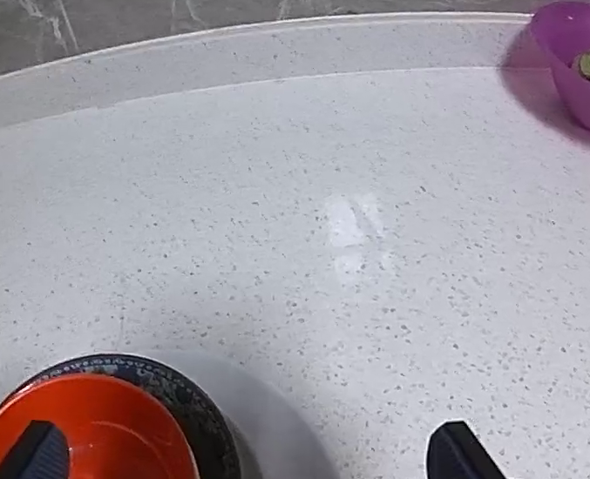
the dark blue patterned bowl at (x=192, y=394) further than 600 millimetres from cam No
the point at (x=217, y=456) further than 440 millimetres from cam No
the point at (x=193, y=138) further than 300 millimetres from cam Yes
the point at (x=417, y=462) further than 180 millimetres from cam Yes
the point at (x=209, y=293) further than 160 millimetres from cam Yes
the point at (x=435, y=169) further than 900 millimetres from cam No
